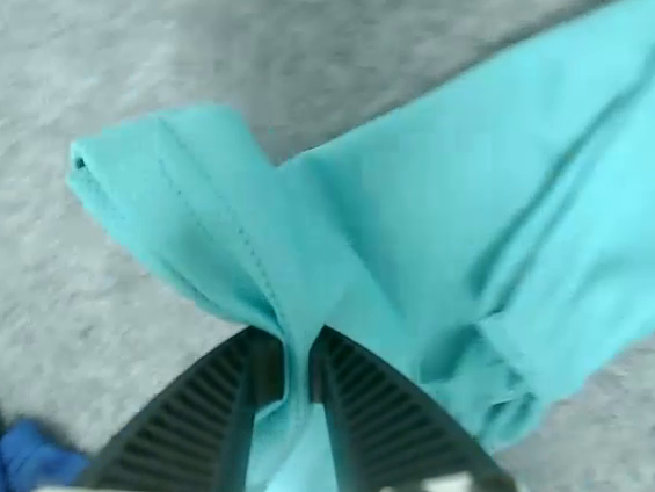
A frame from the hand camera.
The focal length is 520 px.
Estimate how far from the lens the spot at pixel (397,107) is. Give it in inches.

8.1

The spot at pixel (633,100) is how far from the camera (inches)?

7.4

In three-dimensional space, how far apart are the spot at pixel (35,375) and the spot at pixel (633,100) (inches)?

10.5

Could you work out the distance between the spot at pixel (572,240) and the spot at pixel (145,0) (inches)?

7.5

Is the camera more than 5 inches away from the spot at pixel (75,106)? Return a boolean.

True

ok so the spot at pixel (572,240) and the spot at pixel (35,375), which one is further away from the camera in this shot

spot at pixel (35,375)

